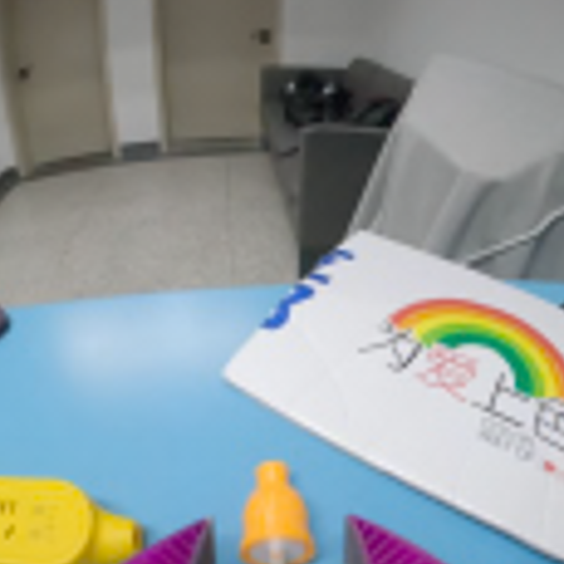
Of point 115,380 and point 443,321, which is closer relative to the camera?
point 115,380

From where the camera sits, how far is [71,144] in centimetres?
312.1

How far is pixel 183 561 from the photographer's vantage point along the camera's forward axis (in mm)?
109

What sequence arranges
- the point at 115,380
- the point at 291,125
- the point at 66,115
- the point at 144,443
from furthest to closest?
the point at 66,115, the point at 291,125, the point at 115,380, the point at 144,443

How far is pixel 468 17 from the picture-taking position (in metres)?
1.535

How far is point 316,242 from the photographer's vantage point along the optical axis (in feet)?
5.644

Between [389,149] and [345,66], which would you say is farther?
[345,66]

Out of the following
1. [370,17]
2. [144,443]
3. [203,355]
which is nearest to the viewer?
[144,443]

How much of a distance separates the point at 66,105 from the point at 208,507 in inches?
140.67

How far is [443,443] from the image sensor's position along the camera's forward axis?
0.752ft

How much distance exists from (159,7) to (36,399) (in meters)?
3.303

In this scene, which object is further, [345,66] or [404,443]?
[345,66]

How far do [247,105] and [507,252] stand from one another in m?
2.978

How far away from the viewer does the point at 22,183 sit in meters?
2.970

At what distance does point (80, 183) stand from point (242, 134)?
131.2 cm

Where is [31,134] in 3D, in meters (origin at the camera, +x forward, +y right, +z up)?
(2.996, -2.043, 1.330)

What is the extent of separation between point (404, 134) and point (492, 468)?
2.537 ft

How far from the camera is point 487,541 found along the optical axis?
18.6 cm

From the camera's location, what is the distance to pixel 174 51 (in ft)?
9.358

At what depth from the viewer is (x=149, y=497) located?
0.206 metres

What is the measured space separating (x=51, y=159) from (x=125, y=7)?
1.426m

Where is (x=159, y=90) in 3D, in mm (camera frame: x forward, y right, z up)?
(2931, -896, 1485)

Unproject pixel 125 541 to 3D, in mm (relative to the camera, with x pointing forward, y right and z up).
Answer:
(164, -74, -119)
